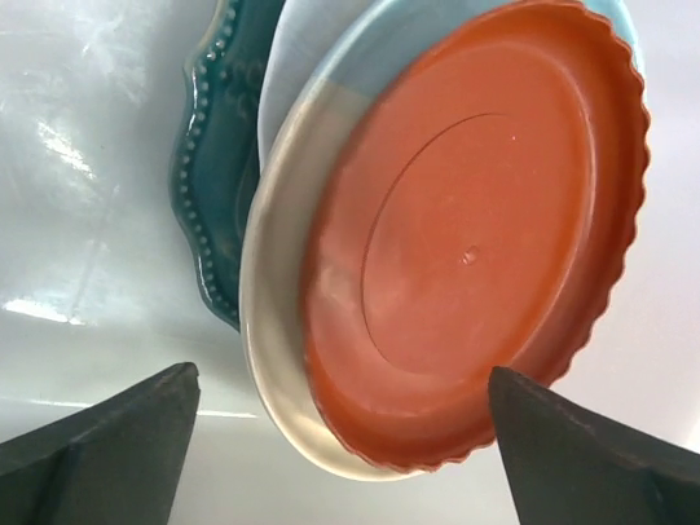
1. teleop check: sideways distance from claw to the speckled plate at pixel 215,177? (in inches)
1.7 to the left
